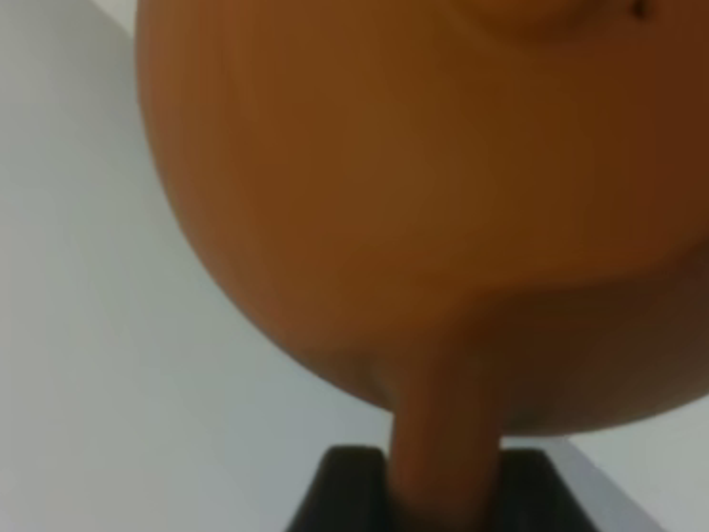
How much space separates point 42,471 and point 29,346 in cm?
5.2

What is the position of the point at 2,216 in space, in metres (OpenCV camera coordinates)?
(-0.151, -0.022, 0.507)

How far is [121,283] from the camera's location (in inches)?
19.76

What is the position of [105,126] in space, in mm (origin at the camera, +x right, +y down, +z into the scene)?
(-112, -63, 526)

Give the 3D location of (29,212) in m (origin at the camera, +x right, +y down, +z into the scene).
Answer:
(-0.140, -0.023, 0.509)

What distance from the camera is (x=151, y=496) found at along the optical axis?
48.2 centimetres

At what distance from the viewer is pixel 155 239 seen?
1.672 feet

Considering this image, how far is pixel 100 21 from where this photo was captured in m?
0.550

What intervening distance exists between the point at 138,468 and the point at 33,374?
58 mm

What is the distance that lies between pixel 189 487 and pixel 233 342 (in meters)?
0.061

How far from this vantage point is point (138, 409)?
49.0 centimetres

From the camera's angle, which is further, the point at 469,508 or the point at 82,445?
the point at 82,445

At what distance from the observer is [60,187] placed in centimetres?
51.4

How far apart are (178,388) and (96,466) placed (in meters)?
0.044

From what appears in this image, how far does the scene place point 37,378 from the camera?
0.488 metres

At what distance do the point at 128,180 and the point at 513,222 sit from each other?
0.431 meters

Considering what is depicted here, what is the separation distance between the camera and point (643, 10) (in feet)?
0.342

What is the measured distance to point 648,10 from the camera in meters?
0.104
